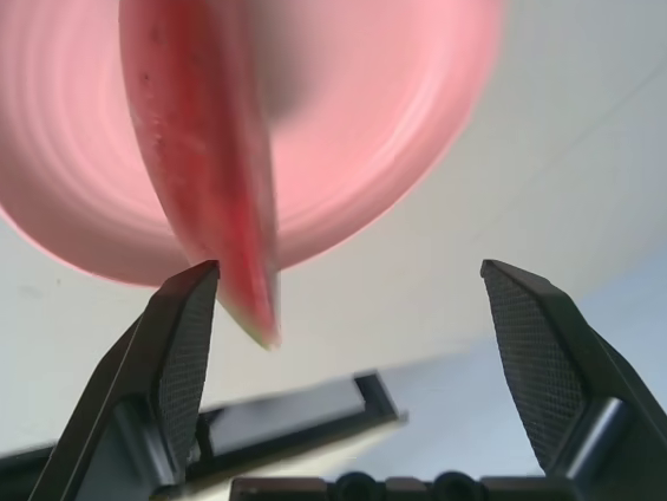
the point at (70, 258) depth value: 7 inches
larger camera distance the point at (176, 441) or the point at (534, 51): the point at (534, 51)
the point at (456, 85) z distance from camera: 8 inches
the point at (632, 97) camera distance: 11 inches
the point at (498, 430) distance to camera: 35 inches
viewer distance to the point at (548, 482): 3 inches
